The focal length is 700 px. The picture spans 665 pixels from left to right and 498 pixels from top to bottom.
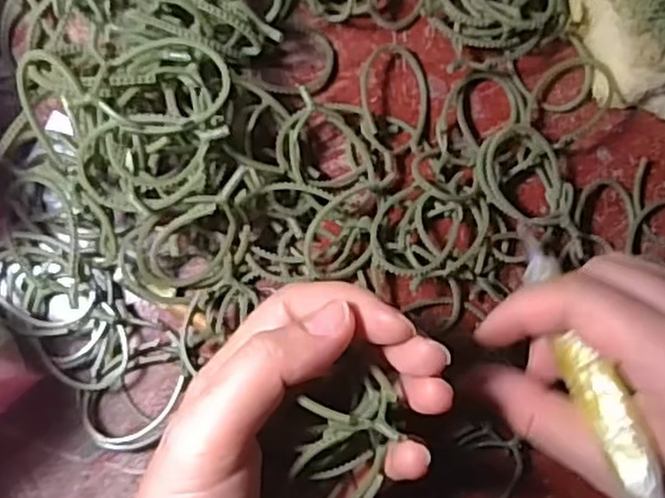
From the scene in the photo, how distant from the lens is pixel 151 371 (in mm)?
285

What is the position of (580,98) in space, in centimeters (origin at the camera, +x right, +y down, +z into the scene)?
(10.8, -6.5, 30.4)

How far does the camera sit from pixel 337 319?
0.215m

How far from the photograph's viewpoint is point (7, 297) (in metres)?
0.276

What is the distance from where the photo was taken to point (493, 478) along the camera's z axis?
284mm

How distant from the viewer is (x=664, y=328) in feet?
0.696

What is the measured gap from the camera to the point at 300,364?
0.678 ft

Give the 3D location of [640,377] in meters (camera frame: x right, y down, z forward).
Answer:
(0.099, 0.041, 0.213)

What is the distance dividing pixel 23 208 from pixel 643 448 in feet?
0.781

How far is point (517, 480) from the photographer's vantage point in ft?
0.933

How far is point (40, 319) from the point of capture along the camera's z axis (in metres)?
0.278

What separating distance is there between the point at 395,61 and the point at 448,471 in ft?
0.571

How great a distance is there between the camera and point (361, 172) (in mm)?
291

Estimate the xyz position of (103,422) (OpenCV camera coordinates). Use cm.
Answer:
(-8.9, 7.0, 28.0)

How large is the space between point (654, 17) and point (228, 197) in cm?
17.5

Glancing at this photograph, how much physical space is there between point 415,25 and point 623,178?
0.112 m
